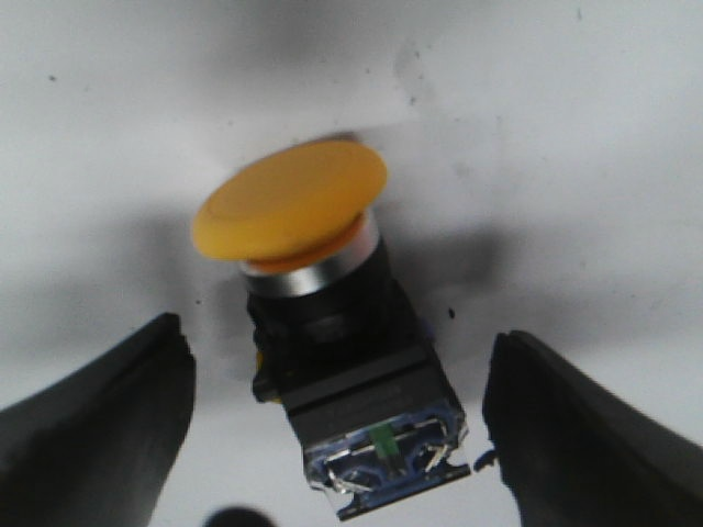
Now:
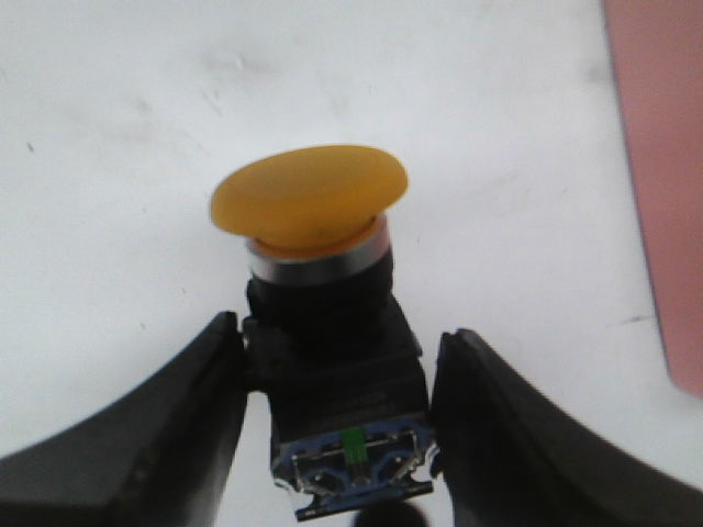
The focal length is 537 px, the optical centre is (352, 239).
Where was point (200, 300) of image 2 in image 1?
[90, 99]
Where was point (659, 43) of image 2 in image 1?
out of view
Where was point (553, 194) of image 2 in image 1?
out of view
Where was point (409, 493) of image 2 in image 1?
on the gripper
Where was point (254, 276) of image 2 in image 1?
on the gripper
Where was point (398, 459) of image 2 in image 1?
moved
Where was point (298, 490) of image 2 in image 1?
moved
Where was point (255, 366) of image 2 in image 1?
on the gripper
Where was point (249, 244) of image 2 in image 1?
moved
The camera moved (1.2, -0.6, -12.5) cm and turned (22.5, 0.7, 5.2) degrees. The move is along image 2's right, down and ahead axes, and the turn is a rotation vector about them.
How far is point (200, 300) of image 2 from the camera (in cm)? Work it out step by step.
Match in image 1: (90, 99)
Lens distortion: small
Corrected for the turn = (90, 99) rotated by (-22.5, -0.7, -5.2) degrees = (84, 337)
Parallax in x = 84 - 200 = -116 px
Pixels from centre = 84 - 352 = -268 px
Depth = (focal length * move right - pixels from centre * move ahead) / parallax = (537 * 1.2 - (-268) * (-12.5)) / (-116) = (644.4 - 3350) / (-116) = -2705.6 / (-116) = 23.3 cm
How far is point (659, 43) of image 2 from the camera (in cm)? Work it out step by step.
Match in image 1: out of view, so can't triangulate
Depth by eye ≈ 23.0 cm
